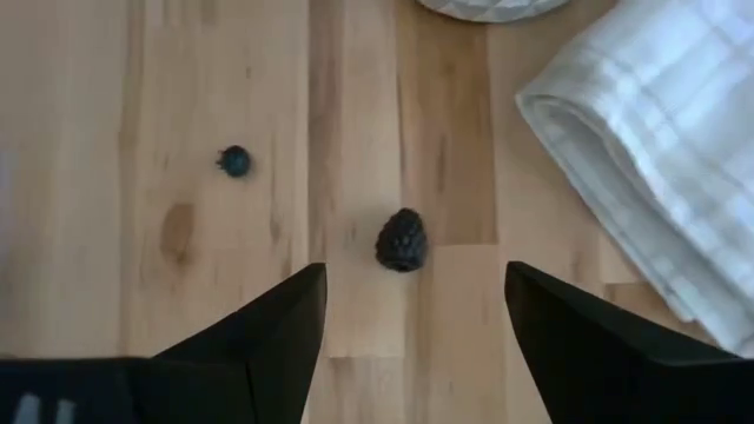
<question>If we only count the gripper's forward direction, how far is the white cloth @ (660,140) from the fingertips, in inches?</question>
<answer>2.1 in.</answer>
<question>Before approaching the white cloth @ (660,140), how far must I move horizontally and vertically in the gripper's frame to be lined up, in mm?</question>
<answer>Right: 97 mm, up: 30 mm.</answer>
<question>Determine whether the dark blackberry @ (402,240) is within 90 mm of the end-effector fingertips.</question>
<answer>Yes.</answer>
